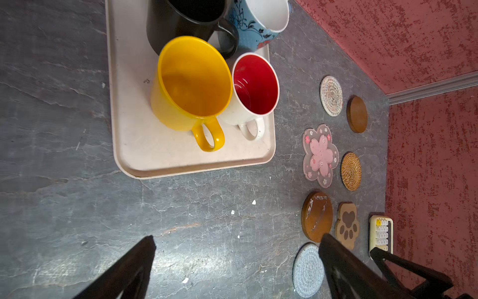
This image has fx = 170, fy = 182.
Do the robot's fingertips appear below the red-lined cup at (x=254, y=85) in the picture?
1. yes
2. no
1
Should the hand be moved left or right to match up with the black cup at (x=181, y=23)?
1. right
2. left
2
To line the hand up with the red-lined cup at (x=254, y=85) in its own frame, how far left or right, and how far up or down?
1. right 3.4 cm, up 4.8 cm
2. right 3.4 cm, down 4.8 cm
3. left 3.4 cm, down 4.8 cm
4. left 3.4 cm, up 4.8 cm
1
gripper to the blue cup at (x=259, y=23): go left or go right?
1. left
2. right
2
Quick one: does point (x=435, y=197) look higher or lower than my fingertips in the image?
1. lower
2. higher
2
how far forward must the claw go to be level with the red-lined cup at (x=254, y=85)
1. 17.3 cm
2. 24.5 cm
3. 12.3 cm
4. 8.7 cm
2
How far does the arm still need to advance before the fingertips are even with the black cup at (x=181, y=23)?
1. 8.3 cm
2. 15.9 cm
2
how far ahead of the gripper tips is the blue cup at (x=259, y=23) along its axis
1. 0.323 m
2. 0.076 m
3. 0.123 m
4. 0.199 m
4
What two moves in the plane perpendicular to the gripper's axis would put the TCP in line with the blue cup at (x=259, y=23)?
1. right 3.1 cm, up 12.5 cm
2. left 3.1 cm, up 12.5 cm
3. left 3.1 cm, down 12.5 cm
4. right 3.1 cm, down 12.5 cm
1
